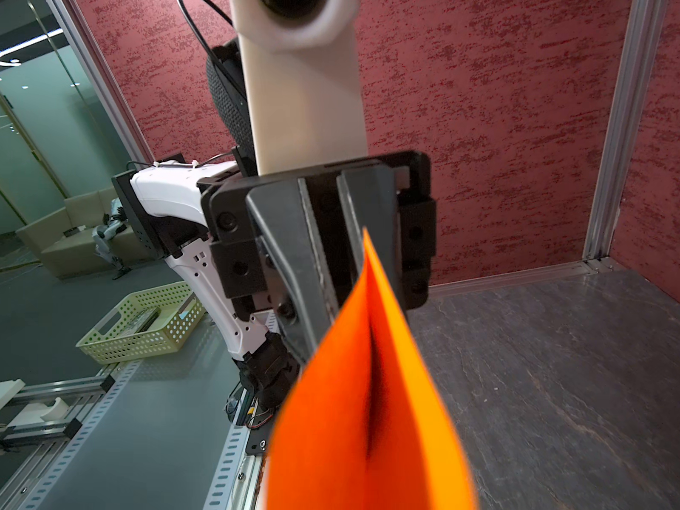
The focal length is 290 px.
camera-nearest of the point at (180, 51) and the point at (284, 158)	The point at (284, 158).
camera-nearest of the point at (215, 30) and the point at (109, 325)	The point at (215, 30).
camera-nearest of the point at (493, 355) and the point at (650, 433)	The point at (650, 433).
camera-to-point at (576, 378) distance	480 mm.
